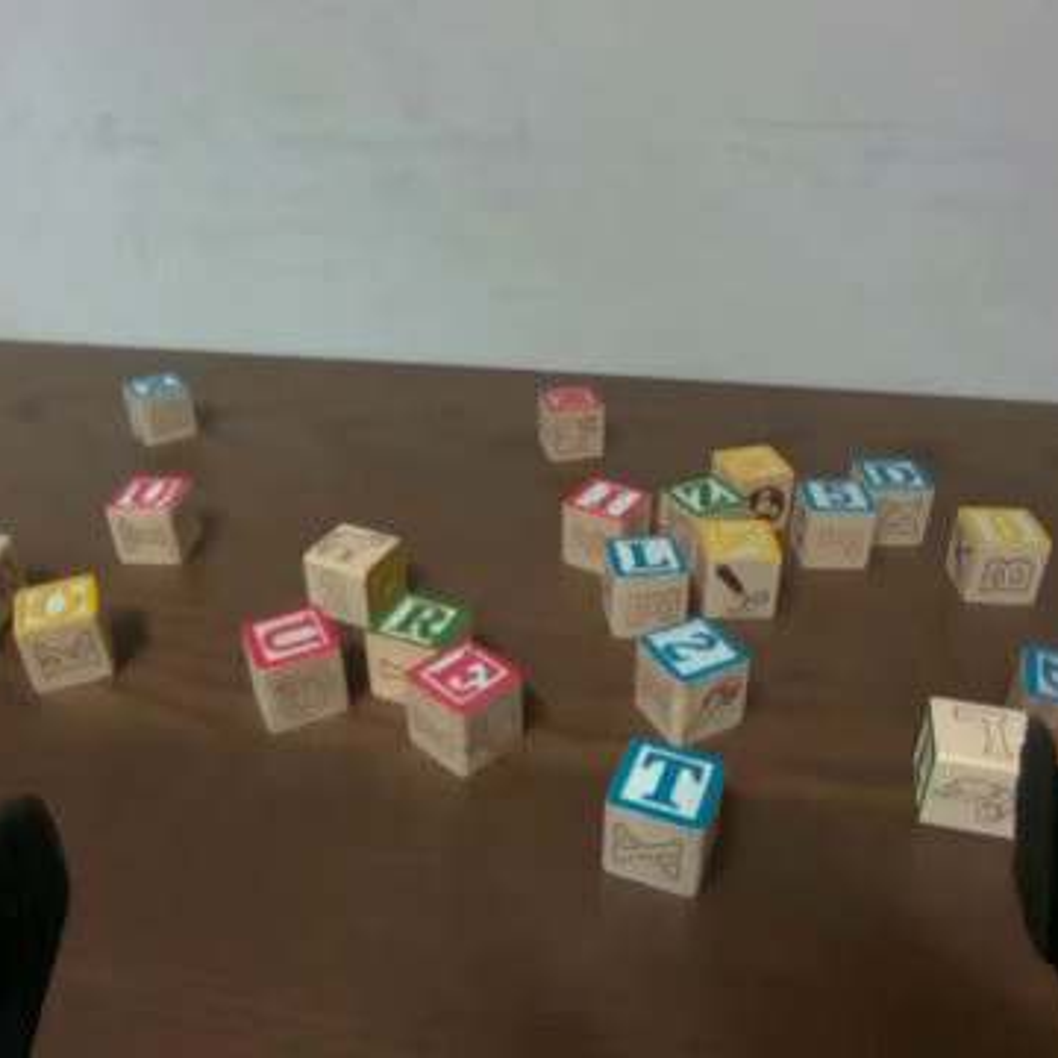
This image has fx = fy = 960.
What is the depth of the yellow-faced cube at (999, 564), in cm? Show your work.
True size ≈ 4.0 cm
Opposite edges: (999, 509), (999, 603)
Size in the image = 603 − 509 = 94 px
Depth = focal length × true size ÷ size in the image = 960 × 4.0 ÷ 94 = 40.9 cm
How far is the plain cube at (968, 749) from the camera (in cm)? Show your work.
True size ≈ 4.0 cm
Opposite edges: (959, 828), (974, 703)
Size in the image = √((974 − 959)² + (828 − 703)²) = 126 px
Depth = focal length × true size ÷ size in the image = 960 × 4.0 ÷ 126 = 30.5 cm
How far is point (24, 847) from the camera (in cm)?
8.6
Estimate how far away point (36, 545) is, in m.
0.458
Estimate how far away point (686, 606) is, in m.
0.409
